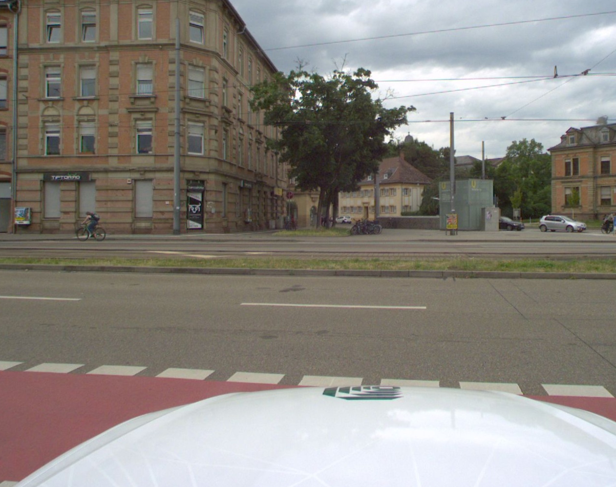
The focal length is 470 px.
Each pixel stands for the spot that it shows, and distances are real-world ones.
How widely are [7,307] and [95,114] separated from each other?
82.5 feet

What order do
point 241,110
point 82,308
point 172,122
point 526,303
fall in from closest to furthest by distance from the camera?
point 526,303, point 82,308, point 172,122, point 241,110

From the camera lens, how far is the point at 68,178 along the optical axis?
3086cm

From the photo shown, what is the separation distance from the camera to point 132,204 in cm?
3040

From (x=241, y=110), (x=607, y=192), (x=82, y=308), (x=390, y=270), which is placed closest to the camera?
(x=82, y=308)

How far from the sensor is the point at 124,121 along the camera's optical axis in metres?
29.8

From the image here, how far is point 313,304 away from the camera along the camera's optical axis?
7575 mm

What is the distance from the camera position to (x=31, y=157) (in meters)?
31.2

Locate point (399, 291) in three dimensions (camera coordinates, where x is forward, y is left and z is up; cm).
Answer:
(833, -166, -82)

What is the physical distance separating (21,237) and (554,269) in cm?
2967

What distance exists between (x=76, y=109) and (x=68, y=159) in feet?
10.1

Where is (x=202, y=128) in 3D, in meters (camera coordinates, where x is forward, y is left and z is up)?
(30.64, 6.58, 7.28)

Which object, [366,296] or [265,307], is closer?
[265,307]

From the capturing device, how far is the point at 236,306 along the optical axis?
7.67 metres

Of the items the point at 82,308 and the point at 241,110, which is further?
the point at 241,110

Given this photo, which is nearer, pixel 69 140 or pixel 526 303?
pixel 526 303

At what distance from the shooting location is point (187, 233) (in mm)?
30211

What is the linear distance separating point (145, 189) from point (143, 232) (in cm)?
261

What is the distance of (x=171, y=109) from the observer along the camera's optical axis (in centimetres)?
2950

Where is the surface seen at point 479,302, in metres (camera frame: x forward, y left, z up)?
(7.32, -2.74, -0.91)

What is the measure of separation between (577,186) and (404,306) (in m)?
68.0

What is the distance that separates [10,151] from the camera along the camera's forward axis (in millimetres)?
31547

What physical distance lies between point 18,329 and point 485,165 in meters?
74.1
